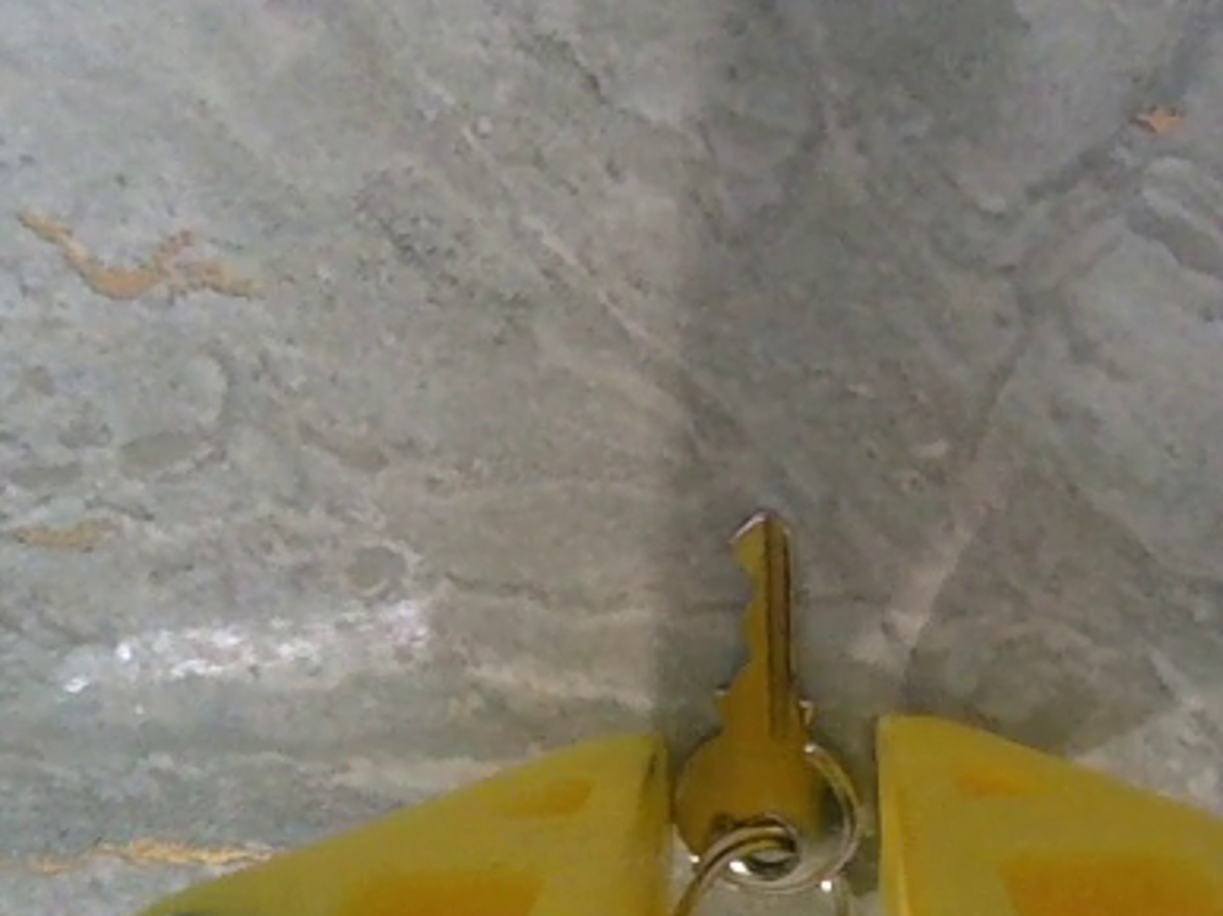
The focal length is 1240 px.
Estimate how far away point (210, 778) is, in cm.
9.5
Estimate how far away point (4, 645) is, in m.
0.092
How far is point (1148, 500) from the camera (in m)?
0.088
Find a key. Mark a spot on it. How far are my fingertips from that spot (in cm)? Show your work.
Where the fingertips would meet: pixel (770, 787), depth: about 9.3 cm
Key: pixel (747, 775), depth: about 9.1 cm
Ahead = object depth - fingertip depth = 9.1 - 9.3 = -0.2 cm
Right of the fingertips: about -0.2 cm
Down from the fingertips: about -0.2 cm
Total distance = sqrt(ahead^2 + right^2 + down^2) = sqrt((-0.2)^2 + (-0.2)^2 + (-0.2)^2) = 0.3 cm
